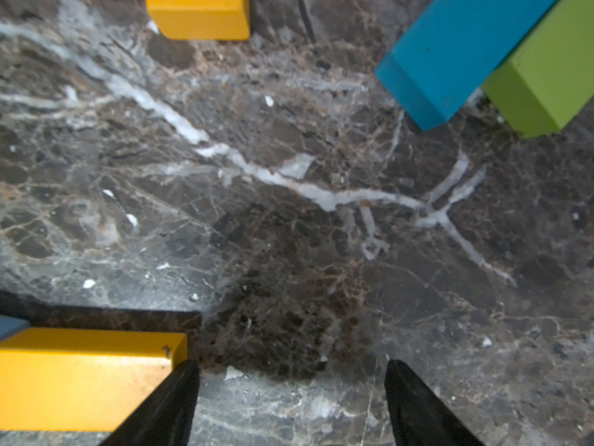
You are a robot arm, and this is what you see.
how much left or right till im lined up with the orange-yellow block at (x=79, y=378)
Roughly 2.9 in to the left for the orange-yellow block at (x=79, y=378).

